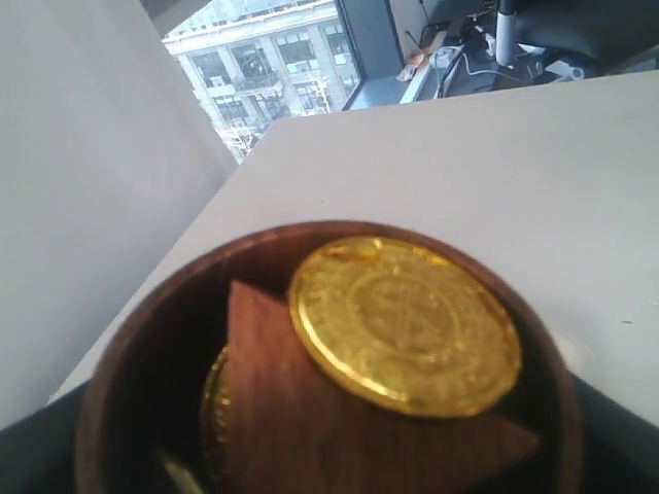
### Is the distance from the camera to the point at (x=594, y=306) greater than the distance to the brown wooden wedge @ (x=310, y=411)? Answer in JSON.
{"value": true}

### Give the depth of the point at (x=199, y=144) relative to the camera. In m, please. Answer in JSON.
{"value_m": 0.642}

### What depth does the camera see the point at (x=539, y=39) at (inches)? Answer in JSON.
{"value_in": 56.3}

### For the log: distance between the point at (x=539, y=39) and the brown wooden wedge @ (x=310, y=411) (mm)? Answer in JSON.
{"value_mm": 1578}

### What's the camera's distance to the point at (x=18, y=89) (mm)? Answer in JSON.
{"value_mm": 455}

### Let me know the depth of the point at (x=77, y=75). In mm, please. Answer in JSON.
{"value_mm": 502}

